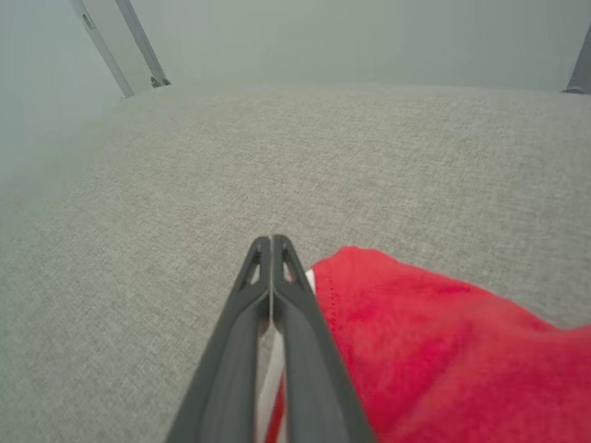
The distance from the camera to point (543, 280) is 12.6 cm.
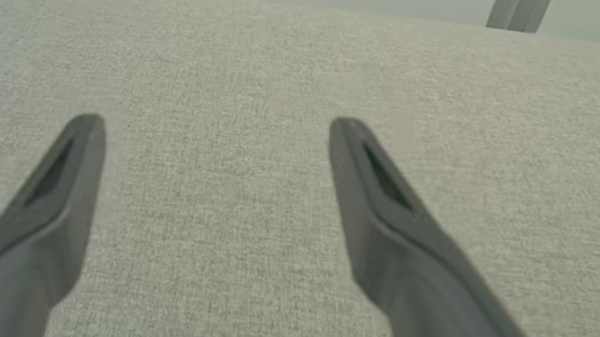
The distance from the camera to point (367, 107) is 34.1 cm.
